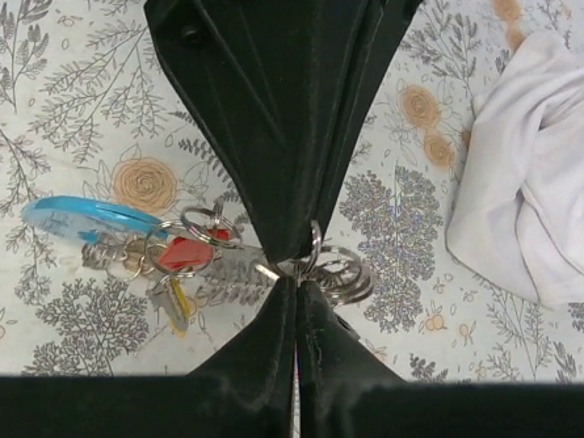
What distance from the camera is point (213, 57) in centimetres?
15.7

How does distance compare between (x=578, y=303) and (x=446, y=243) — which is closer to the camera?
(x=446, y=243)

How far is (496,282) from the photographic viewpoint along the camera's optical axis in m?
0.397

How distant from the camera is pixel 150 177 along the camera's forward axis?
1.069ft

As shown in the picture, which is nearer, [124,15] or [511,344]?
[124,15]

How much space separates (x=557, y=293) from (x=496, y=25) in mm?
264

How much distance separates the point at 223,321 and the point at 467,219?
0.641 feet

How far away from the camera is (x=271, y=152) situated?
14.6cm

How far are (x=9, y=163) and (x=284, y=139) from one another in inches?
8.81

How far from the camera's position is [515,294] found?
1.338 feet

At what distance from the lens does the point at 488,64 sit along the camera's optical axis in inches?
18.71

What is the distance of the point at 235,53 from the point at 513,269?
329 mm

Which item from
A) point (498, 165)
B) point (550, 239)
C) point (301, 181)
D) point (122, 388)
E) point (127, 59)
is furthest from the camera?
point (550, 239)

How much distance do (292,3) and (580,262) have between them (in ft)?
1.302

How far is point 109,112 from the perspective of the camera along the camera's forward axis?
328mm

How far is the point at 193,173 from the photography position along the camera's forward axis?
33.7cm

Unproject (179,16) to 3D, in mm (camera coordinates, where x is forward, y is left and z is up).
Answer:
(147, 32, 58)

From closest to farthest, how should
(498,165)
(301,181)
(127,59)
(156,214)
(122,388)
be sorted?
(122,388)
(301,181)
(156,214)
(127,59)
(498,165)

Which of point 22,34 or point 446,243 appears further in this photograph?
point 446,243

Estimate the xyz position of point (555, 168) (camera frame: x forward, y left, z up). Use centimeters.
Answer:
(41.5, -21.6, 4.1)

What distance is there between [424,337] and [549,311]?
0.128m

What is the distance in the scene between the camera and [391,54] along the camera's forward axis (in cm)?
14.5

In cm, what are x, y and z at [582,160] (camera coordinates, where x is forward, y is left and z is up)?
(42.7, -24.4, 4.9)
